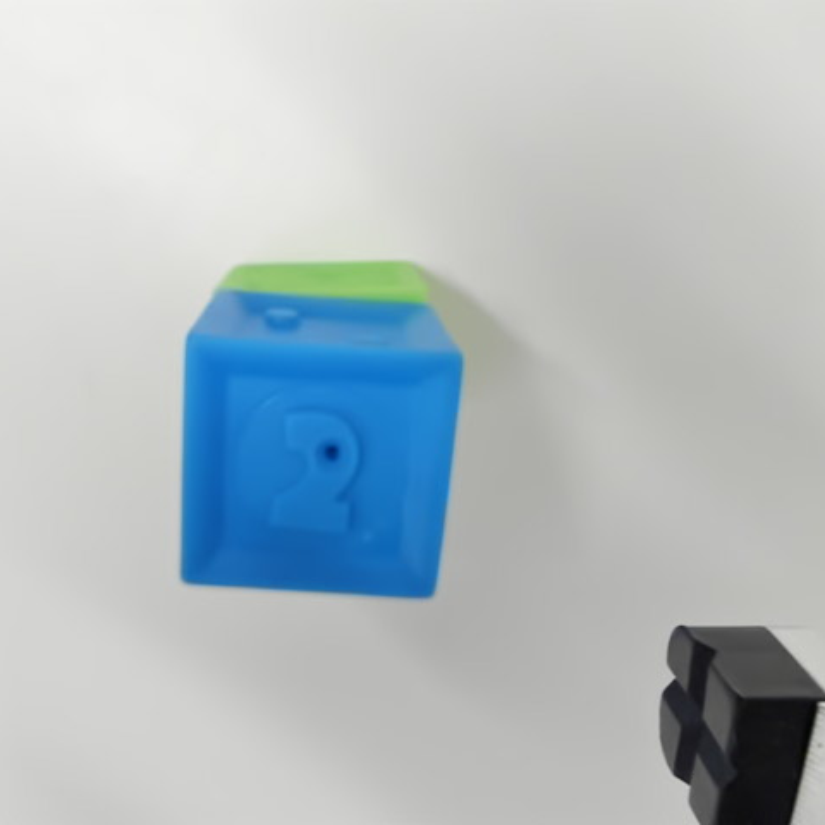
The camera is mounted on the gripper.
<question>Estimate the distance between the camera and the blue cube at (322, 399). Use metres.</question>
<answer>0.171m</answer>
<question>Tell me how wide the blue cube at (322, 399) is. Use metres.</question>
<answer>0.054m</answer>
